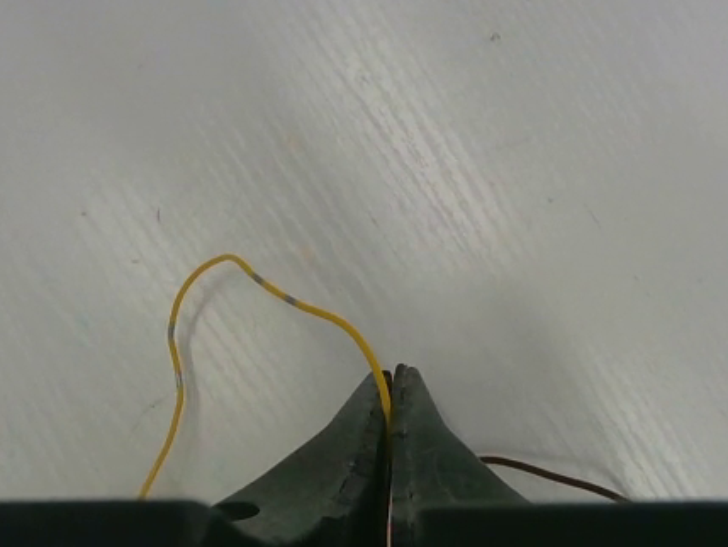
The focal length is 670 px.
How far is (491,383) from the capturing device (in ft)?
0.55

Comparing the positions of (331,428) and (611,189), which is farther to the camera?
(611,189)

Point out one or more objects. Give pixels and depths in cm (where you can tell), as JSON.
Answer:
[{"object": "table", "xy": [635, 140], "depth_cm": 16.5}, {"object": "looped yellow strand", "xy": [229, 257]}]

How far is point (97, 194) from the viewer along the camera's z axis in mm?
184

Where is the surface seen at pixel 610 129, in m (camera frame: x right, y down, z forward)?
(0.062, -0.036, 0.166)

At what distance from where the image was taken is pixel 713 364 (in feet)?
0.52

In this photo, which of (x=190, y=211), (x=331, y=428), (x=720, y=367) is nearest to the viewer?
(x=331, y=428)

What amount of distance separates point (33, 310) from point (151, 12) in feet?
0.28

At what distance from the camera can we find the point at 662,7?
0.541 feet

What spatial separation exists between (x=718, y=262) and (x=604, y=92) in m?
0.05

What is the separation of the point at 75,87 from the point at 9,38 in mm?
23

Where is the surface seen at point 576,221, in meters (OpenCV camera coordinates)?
(0.053, -0.013, 0.166)

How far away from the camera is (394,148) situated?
0.17 m

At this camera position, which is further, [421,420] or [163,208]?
[163,208]

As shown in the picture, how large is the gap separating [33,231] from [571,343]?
14.4cm

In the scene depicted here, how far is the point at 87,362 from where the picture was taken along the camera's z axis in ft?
0.60

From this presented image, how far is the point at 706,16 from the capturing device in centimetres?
16.3

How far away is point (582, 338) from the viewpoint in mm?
164
